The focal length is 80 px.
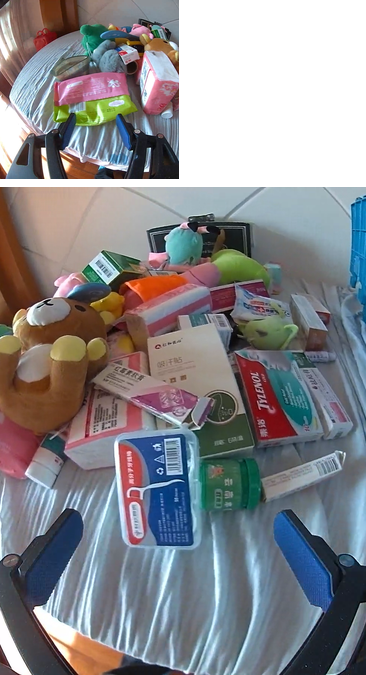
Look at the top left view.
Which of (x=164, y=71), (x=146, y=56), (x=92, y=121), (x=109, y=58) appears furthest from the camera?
(x=109, y=58)

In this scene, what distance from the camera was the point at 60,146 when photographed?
60 millimetres

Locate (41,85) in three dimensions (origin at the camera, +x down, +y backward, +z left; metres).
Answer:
(-0.013, -0.231, 0.145)

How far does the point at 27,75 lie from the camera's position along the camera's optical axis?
282mm

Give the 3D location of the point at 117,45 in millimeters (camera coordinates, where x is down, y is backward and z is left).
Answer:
(-137, -224, -83)

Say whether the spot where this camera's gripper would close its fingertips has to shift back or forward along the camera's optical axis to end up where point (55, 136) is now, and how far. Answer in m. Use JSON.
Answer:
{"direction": "back", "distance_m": 0.060}

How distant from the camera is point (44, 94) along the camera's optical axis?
20.8cm

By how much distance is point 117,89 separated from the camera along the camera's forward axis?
0.154 meters

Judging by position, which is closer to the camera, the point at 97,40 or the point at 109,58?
the point at 109,58

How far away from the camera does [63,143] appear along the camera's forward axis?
66mm

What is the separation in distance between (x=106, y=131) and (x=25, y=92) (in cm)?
26.8

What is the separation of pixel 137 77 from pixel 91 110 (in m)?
0.139

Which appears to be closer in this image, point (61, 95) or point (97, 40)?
point (61, 95)

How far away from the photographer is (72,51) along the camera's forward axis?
351 millimetres

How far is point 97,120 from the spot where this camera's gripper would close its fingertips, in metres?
0.021

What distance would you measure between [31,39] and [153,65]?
142.1cm

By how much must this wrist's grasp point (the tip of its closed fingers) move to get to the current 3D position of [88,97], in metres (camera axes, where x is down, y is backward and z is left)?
(-0.024, -0.039, 0.011)

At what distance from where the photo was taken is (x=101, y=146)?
0.412 ft

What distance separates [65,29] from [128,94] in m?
0.900

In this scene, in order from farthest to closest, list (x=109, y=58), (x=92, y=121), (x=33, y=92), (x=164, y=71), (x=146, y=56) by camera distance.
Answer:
(x=33, y=92)
(x=109, y=58)
(x=92, y=121)
(x=146, y=56)
(x=164, y=71)

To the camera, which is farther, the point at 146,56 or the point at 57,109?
the point at 57,109

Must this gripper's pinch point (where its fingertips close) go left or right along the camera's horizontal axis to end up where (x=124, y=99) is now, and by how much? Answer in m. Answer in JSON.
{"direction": "right", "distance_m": 0.054}

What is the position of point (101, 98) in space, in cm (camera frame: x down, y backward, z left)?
(1.7, -15.9, -2.2)

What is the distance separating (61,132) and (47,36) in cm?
81.0

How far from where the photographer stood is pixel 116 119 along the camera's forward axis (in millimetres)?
110

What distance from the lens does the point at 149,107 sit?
12.9 centimetres

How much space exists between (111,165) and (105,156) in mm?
29
